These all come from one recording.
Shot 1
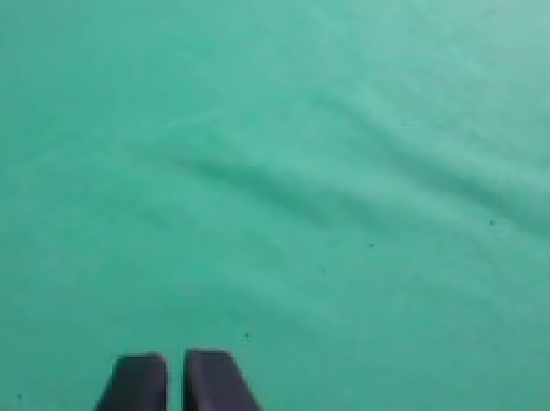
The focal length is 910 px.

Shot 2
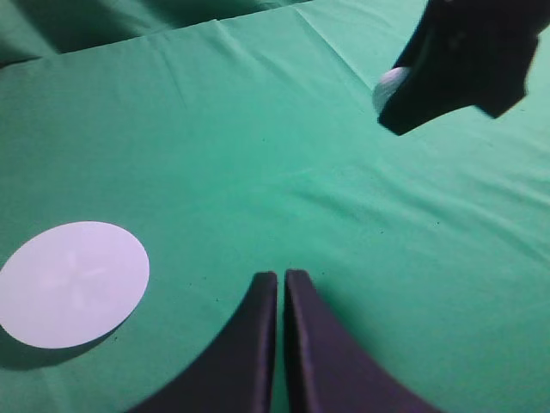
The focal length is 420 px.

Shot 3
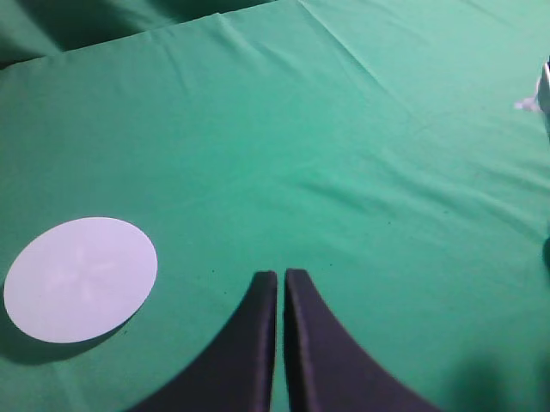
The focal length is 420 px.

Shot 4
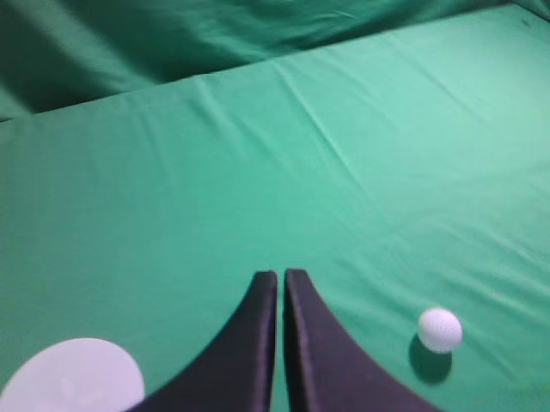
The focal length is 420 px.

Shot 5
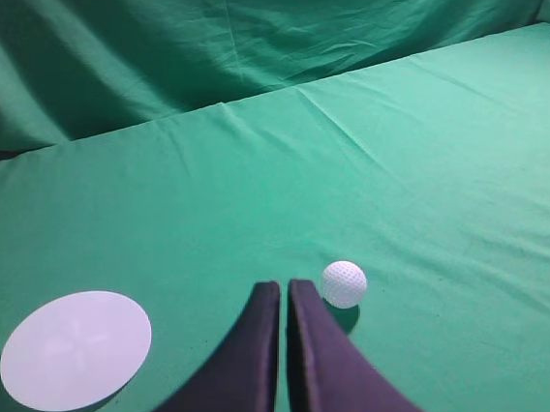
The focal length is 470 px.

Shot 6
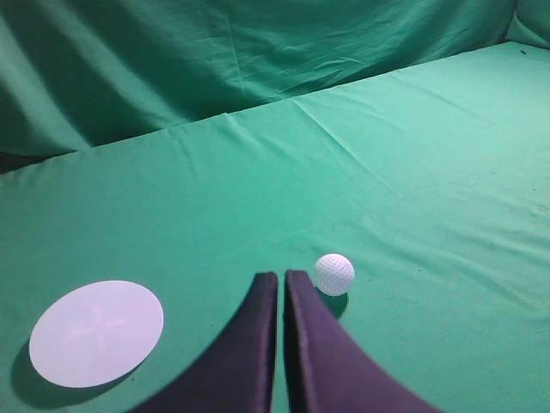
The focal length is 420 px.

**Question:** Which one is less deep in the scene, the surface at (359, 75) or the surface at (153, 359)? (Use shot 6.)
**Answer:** The surface at (153, 359).

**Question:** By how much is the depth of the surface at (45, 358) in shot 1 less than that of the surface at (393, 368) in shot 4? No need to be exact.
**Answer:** 5cm.

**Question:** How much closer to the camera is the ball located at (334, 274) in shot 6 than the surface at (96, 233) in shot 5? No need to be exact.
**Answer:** 15cm.

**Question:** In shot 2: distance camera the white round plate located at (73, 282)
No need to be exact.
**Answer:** 35cm.

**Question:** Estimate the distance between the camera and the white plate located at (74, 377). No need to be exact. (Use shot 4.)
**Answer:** 38cm.

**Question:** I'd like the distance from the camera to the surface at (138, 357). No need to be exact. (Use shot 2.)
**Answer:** 32cm.

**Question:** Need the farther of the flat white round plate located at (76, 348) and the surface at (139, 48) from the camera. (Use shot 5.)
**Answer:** The surface at (139, 48).

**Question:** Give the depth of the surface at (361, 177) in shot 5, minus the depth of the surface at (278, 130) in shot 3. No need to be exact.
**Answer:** 10cm.

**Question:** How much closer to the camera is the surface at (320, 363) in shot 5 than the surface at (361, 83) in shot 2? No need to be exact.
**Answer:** 47cm.

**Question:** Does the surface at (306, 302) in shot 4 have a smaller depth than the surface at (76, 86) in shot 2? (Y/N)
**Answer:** Y.

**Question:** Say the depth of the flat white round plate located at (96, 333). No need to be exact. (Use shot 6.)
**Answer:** 40cm.

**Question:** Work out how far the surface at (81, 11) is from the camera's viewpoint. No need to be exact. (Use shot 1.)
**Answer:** 49cm.

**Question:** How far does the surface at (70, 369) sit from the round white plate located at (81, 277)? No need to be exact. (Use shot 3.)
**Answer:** 8cm.

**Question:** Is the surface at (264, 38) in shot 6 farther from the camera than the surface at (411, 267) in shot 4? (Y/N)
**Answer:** Y.

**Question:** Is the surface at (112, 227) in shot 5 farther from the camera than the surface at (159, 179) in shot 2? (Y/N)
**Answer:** Y.

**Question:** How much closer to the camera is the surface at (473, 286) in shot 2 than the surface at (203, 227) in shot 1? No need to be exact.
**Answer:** 5cm.

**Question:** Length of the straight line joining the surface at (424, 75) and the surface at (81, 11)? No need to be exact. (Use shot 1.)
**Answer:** 18cm.

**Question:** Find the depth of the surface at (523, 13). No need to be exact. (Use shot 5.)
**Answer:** 93cm.

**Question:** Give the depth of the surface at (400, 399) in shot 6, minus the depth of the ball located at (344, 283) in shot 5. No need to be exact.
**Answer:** -33cm.

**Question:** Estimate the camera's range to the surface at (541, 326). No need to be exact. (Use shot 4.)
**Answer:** 43cm.

